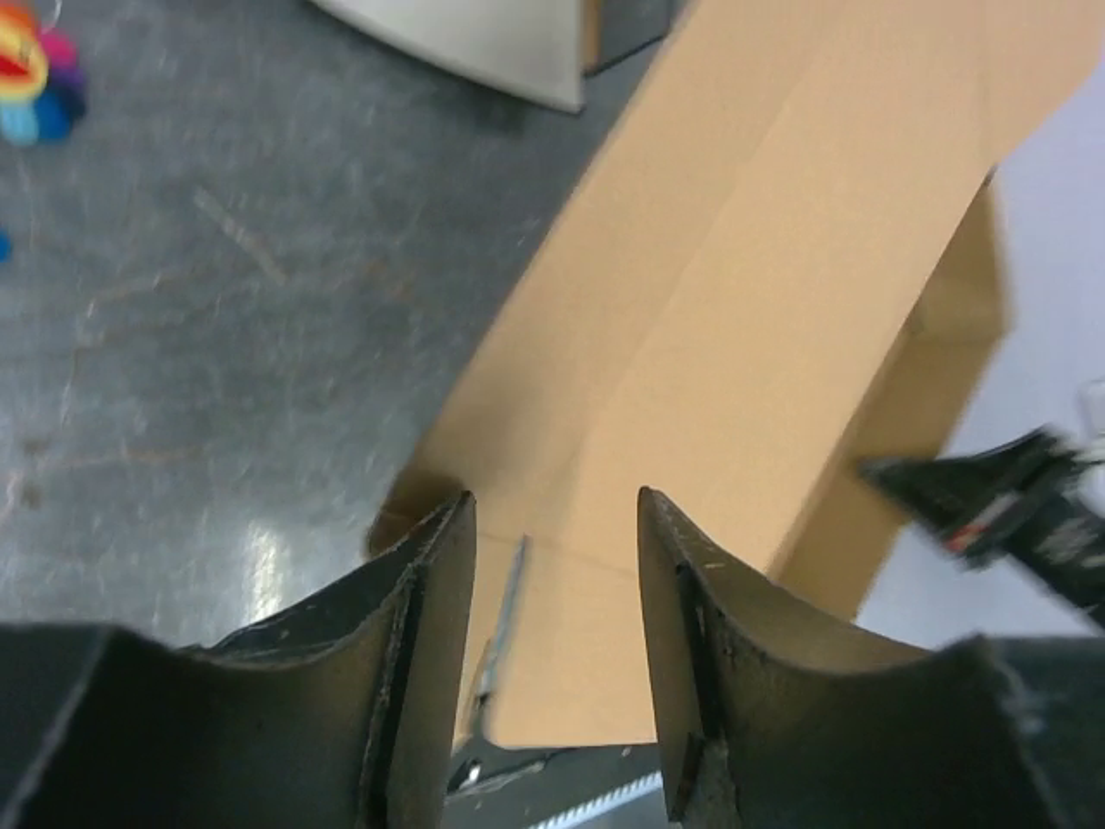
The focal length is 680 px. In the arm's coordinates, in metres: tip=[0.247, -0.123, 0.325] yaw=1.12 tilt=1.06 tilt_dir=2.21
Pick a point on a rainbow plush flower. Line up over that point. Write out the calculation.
Rainbow plush flower: pixel (40, 68)
Where the gripper would land: (215, 451)
Offset right in the image ~ -0.082 m
Offset up in the image ~ 0.189 m
Image right, in the arm's axes = (cos(yaw), sin(yaw)) = (cos(1.12), sin(1.12)) = (0.436, 0.900)
Image up, in the arm's axes = (-sin(yaw), cos(yaw)) = (-0.900, 0.436)
Move = offset right * image right + offset up * image up = -0.082 * (0.436, 0.900) + 0.189 * (-0.900, 0.436) = (-0.206, 0.009) m
New position = tip + move = (0.247, -0.123) + (-0.206, 0.009) = (0.041, -0.114) m
Distance to move = sqrt((-0.206)**2 + 0.009**2) = 0.206 m
Lined up before moving (within 0.02 m)? 0.206 >= 0.02, so no
